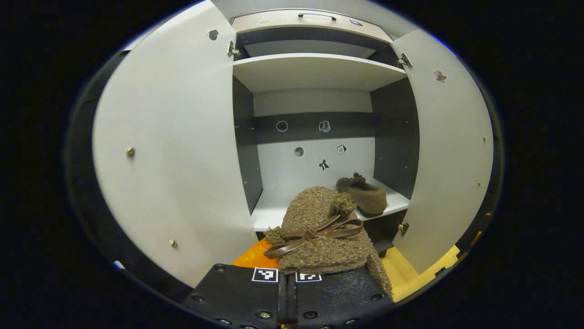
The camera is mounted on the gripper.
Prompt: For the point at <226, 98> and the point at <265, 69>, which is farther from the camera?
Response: My answer is the point at <265, 69>.

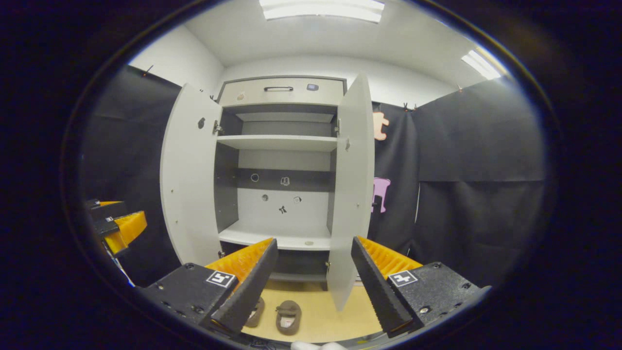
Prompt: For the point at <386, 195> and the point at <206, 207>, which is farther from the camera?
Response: My answer is the point at <386, 195>.

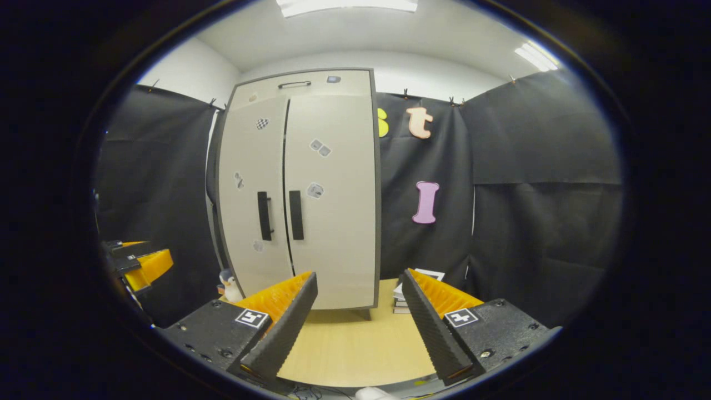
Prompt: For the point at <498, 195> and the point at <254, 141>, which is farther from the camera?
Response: My answer is the point at <498, 195>.

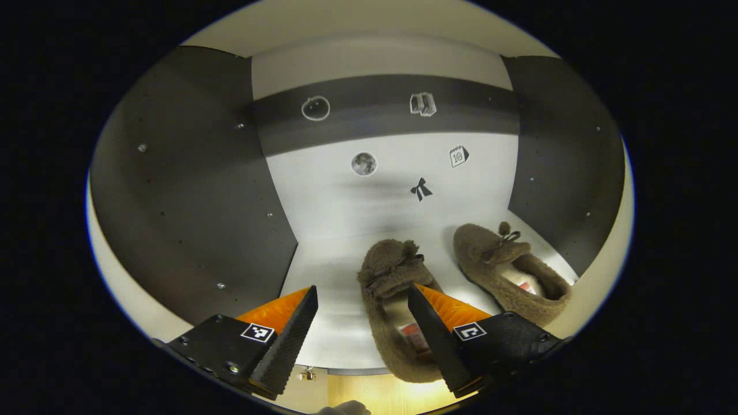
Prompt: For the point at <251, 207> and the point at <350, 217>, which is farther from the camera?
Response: My answer is the point at <350, 217>.

